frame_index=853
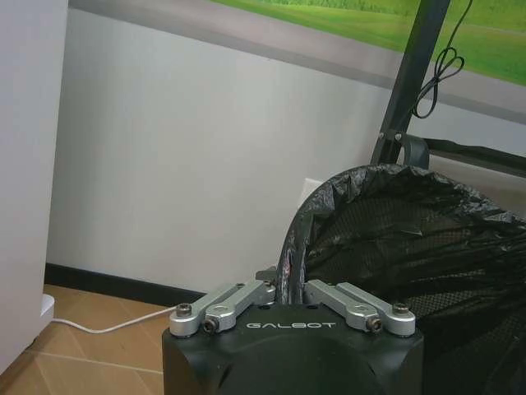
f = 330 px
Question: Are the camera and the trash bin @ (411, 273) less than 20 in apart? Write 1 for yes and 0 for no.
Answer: 1

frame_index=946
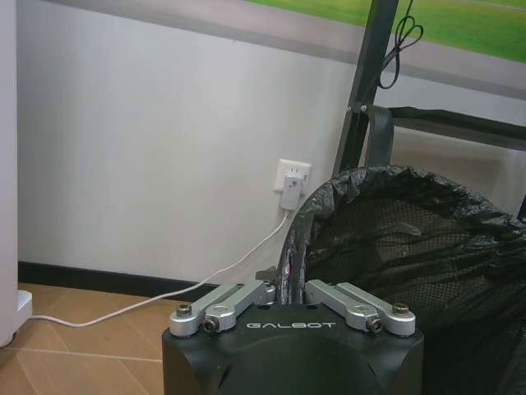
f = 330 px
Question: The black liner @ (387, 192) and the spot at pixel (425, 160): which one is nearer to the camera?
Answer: The black liner @ (387, 192).

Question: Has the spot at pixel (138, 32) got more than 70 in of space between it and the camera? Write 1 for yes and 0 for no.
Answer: 0

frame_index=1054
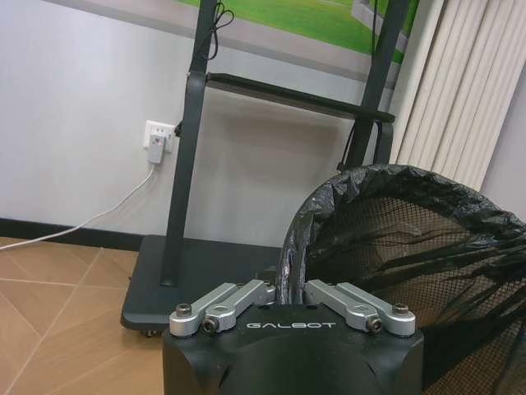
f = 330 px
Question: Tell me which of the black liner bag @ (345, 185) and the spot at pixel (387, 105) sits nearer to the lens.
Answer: The black liner bag @ (345, 185).

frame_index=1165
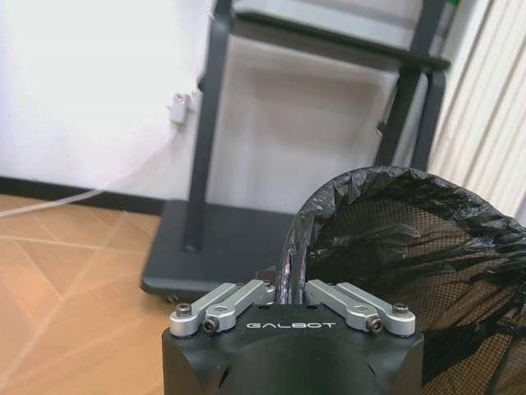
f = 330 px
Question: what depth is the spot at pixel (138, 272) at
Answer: About 30.1 in.

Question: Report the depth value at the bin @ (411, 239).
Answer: About 10.1 in.

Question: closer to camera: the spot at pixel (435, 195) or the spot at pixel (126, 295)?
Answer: The spot at pixel (435, 195).

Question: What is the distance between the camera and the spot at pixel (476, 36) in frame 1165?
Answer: About 32.5 in.

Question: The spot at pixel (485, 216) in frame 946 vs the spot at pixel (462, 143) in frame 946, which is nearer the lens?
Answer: The spot at pixel (485, 216) in frame 946.

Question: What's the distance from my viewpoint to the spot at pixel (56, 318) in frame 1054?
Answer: About 28.2 in.

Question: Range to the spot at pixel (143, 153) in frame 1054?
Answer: About 39.6 in.

